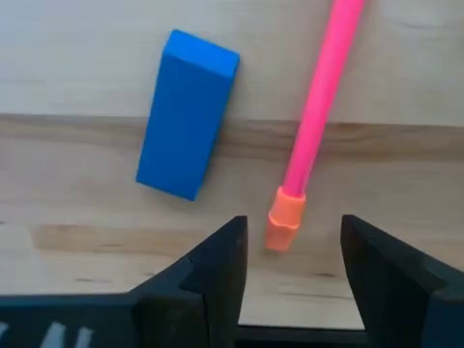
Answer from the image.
> If the pink pencil @ <316, 104> were packed so it is in the same image column as the blue eraser @ <188, 114>, would that mean pushing it right?
No
> If one person said the pink pencil @ <316, 104> is left of the blue eraser @ <188, 114> and another said the blue eraser @ <188, 114> is left of the pink pencil @ <316, 104>, which claim would be right, the first claim or the second claim?
The second claim
